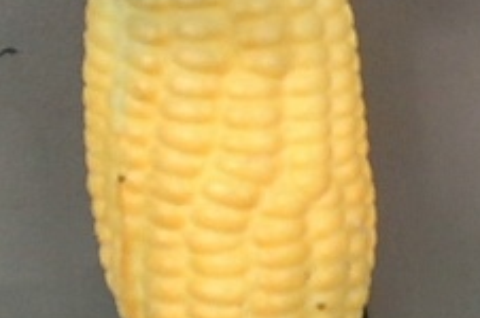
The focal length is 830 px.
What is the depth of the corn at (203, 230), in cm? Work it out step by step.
Real size: about 4.3 cm
Opposite edges: (98, 240), (373, 215)
Size in the image = sqrt((373 - 98)^2 + (240 - 215)^2) = 276 px
Distance = focal length * real size / size in the image = 830 * 4.3 / 276 = 12.9 cm
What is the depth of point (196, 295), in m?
0.121
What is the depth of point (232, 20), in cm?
11.5
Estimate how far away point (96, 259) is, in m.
0.172
